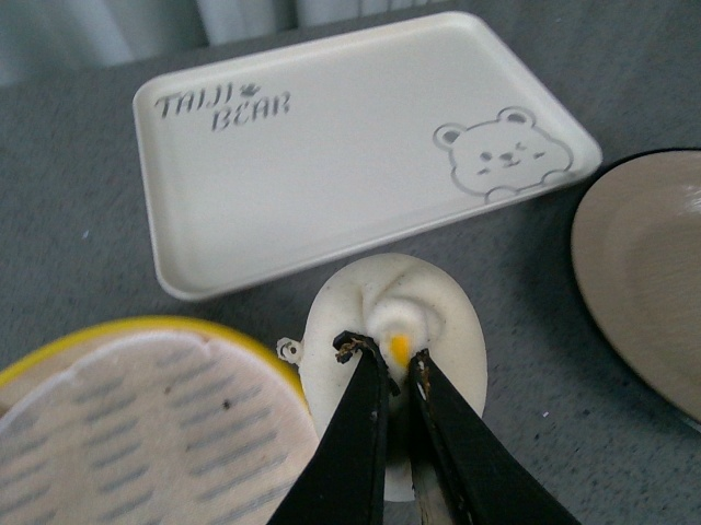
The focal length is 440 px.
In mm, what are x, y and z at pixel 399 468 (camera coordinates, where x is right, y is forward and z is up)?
(10, 87, -40)

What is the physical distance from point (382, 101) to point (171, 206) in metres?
0.220

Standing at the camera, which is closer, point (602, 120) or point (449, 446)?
point (449, 446)

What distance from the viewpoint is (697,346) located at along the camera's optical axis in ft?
0.890

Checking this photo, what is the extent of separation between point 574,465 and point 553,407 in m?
0.033

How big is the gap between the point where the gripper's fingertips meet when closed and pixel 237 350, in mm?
153

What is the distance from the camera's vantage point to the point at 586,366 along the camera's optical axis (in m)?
0.281

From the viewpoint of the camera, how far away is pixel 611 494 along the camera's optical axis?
243 mm

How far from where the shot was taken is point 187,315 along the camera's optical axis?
296mm

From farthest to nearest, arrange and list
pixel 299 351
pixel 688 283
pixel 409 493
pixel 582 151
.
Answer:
pixel 582 151
pixel 688 283
pixel 299 351
pixel 409 493

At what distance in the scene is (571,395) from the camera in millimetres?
272

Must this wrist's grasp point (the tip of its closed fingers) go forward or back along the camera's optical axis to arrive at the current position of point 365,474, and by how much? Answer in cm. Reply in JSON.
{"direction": "back", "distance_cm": 3.9}

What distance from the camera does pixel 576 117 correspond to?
405 mm

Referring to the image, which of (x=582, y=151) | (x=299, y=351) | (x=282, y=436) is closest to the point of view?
(x=299, y=351)

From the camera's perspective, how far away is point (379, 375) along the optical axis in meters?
0.085

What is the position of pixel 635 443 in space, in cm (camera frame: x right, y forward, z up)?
(17.0, 25.7, -10.4)

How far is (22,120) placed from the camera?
0.408 meters

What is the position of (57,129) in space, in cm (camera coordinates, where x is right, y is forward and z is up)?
(-27.1, 40.1, 12.9)

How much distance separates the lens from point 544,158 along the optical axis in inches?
14.82

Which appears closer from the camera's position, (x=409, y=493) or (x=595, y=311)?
(x=409, y=493)

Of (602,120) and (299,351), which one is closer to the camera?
(299,351)

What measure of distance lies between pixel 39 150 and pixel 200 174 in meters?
0.154

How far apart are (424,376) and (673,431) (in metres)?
0.263

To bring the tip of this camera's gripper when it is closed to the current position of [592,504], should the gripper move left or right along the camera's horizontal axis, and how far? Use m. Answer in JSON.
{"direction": "right", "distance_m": 0.126}

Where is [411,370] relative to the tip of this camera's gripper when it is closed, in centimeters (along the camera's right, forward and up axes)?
(0.3, -1.6, 0.1)

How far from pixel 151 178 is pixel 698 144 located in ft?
1.551

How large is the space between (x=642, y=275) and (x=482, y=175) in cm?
14.1
